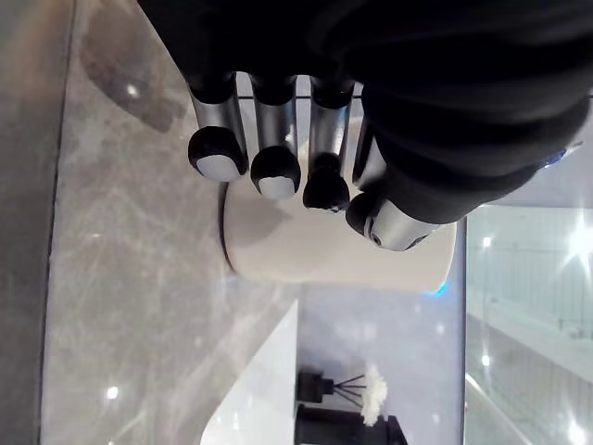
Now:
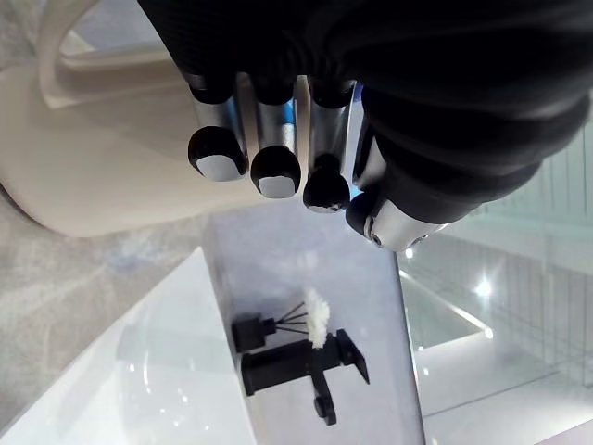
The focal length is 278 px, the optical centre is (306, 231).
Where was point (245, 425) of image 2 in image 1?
out of view
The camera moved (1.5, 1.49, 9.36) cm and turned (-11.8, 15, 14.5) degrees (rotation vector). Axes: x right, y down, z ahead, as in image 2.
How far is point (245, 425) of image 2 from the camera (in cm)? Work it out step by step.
Match in image 1: out of view, so can't triangulate
Estimated depth ≈ 34.7 cm
